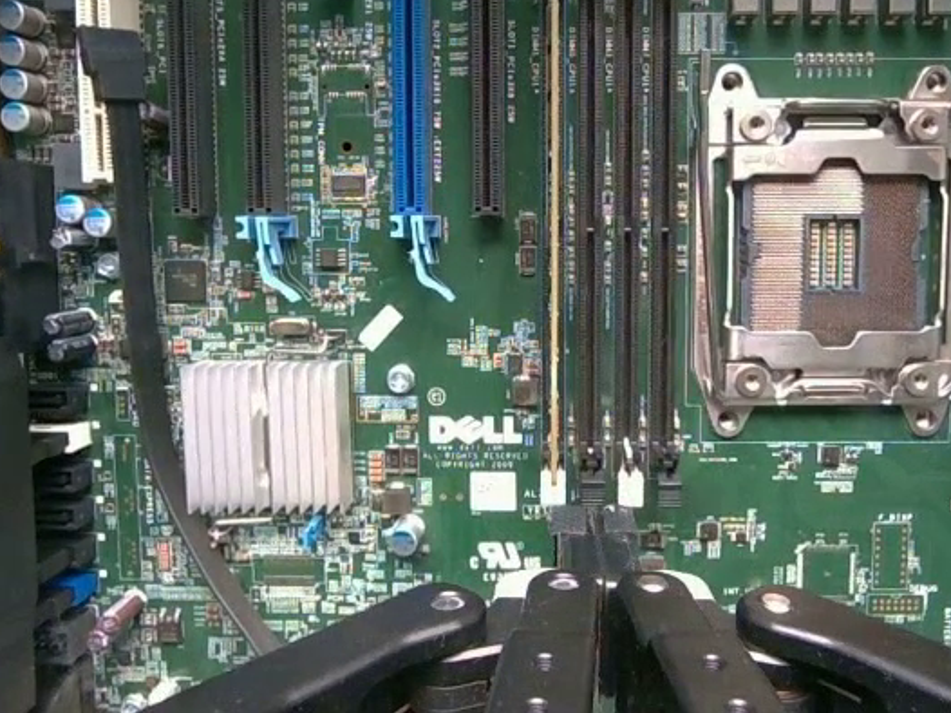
Prompt: What's the distance to the CPU socket at x=830, y=230 from the camera position, in centimeters?
Response: 19.6 cm.

Prompt: Find the true width of the silver heatsink at x=264, y=424. In centimeters, please.
Response: 4.5 cm.

